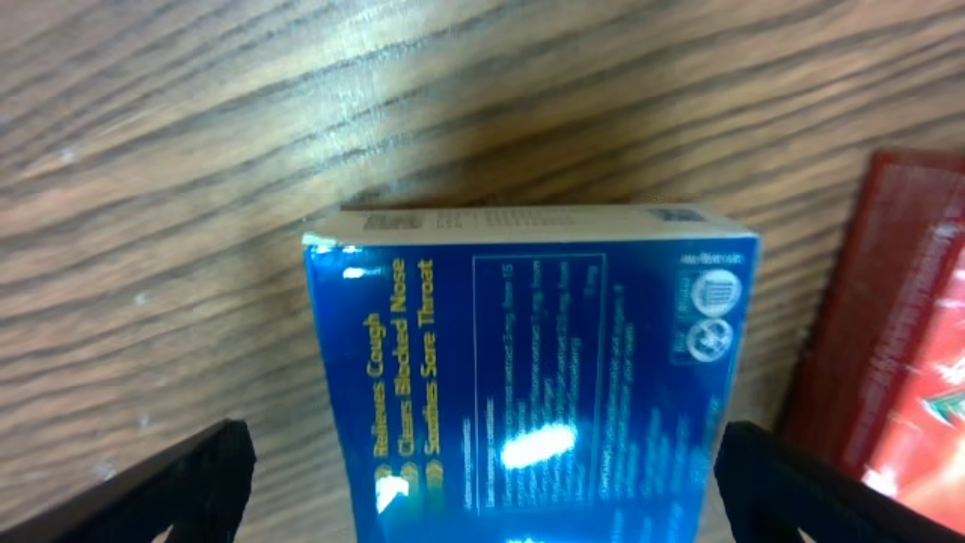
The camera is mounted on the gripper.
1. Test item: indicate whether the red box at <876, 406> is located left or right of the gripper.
right
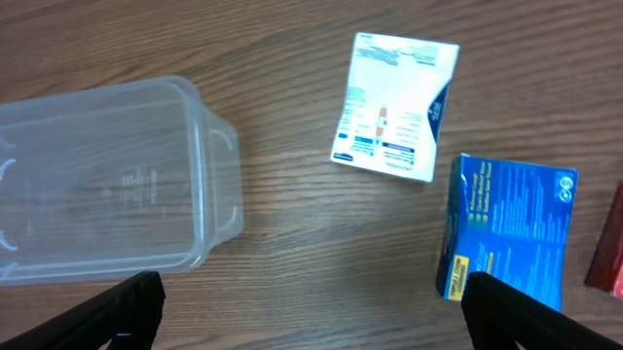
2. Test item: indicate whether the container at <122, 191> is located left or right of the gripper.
left
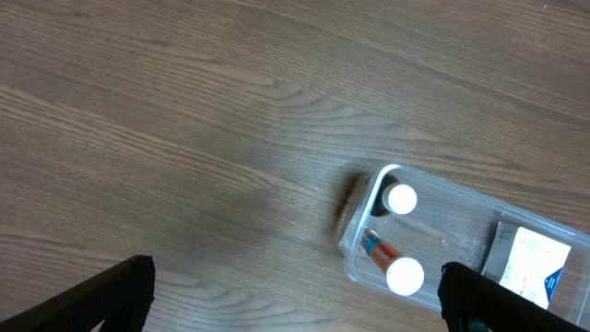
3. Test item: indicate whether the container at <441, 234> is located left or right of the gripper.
right
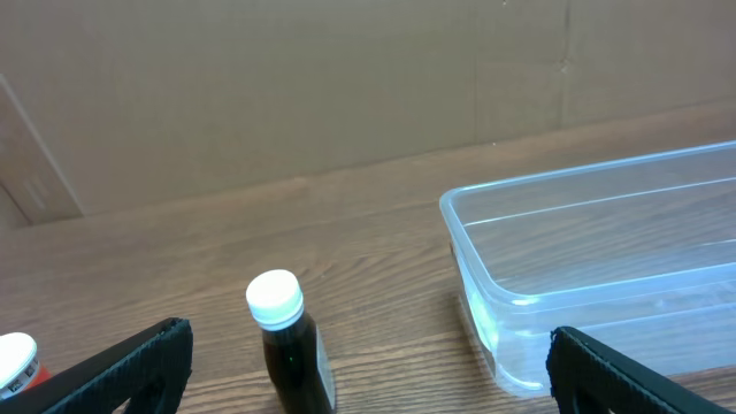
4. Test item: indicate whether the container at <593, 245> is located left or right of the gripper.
right
